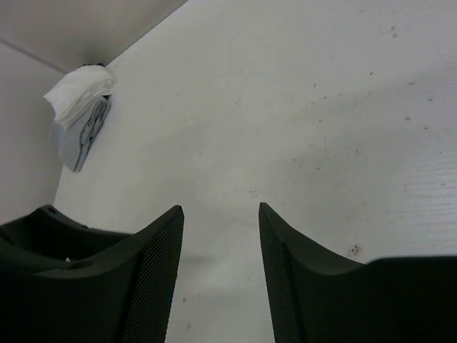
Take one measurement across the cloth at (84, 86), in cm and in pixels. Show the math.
Real size ~ 14.7 cm
Endpoints: (55, 112), (106, 69)
Size in the image = sqrt((106 - 55)**2 + (112 - 69)**2) = 67 px
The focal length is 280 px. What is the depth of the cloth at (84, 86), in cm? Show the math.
Depth = focal length * real size / size in the image = 280 * 14.7 / 67 = 61.4 cm
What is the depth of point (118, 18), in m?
0.61
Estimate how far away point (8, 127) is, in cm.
70.5
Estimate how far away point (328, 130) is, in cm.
25.5
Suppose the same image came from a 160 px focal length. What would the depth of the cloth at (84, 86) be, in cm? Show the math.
Depth = focal length * real size / size in the image = 160 * 14.7 / 67 = 35.1 cm
